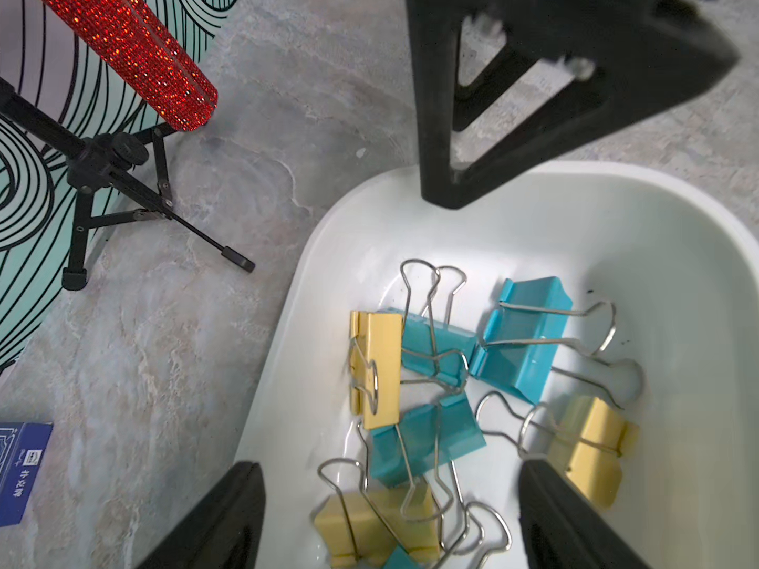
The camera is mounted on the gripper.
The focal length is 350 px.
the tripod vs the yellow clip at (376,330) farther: The tripod
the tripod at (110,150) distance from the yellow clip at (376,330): 23 cm
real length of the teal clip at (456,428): 5 cm
